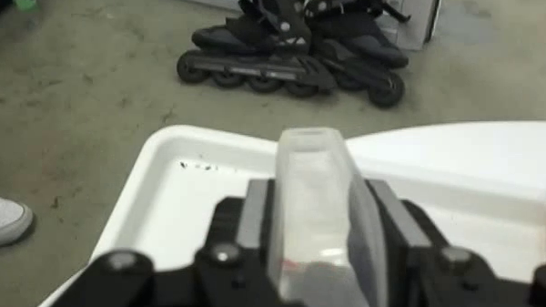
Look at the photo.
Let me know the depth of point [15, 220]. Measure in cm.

135.0 cm

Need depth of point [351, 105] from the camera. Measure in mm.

1699 mm

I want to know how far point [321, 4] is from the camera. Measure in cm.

177.0 cm

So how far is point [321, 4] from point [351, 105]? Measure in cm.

28.6 cm

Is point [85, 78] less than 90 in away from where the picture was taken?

yes

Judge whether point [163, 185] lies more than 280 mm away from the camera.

yes

